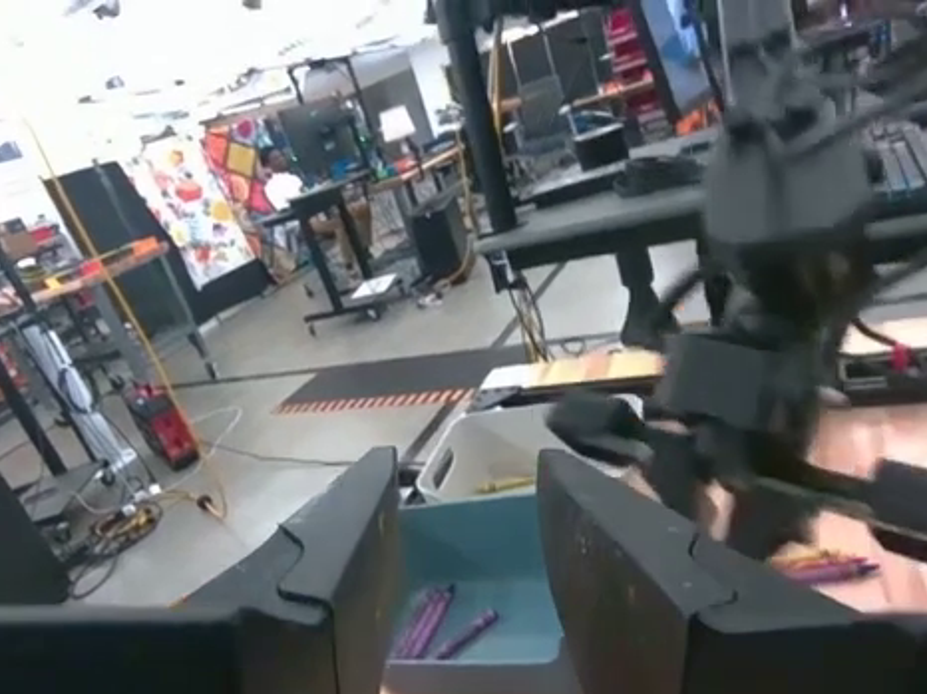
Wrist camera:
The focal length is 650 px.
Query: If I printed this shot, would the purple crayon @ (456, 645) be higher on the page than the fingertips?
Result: no
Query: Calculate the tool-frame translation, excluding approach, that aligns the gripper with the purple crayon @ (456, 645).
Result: right 2.3 cm, down 31.8 cm
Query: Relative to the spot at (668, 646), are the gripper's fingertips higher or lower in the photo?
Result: higher
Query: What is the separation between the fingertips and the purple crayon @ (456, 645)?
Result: 43.4 cm
